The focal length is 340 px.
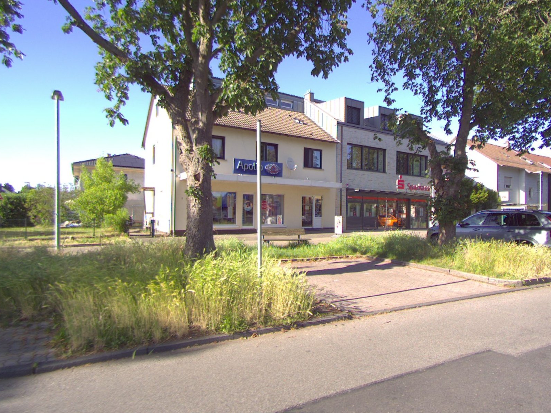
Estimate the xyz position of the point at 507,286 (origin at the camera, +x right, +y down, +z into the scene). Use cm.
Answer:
(503, 167, 714)

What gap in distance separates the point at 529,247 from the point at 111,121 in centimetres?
1070

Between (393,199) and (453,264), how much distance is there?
80.3 feet

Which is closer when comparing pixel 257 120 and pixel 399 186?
pixel 257 120

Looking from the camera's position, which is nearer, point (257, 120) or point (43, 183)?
point (257, 120)

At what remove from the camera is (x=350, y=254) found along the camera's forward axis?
11.3 metres

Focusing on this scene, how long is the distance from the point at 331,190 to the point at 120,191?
1640 cm

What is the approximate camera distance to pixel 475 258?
863 cm

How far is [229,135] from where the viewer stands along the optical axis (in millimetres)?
20082

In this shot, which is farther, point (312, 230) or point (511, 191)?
point (511, 191)

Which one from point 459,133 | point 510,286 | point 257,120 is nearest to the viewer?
point 257,120

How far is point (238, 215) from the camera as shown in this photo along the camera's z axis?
801 inches

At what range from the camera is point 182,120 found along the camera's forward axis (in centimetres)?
785

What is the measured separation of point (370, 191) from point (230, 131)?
472 inches

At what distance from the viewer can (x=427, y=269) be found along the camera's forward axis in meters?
8.76

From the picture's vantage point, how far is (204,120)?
282 inches

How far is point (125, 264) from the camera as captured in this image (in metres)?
6.17

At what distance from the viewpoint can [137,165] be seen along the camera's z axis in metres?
37.0

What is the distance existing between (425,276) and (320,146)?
16.4 metres

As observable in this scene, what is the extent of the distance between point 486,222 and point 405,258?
150 inches

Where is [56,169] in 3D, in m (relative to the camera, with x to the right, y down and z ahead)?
(-6.06, -0.99, 9.69)

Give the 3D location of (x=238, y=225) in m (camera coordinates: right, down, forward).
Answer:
(-2.19, 1.12, 20.31)

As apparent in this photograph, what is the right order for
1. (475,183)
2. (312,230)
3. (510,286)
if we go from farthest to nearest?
(475,183), (312,230), (510,286)
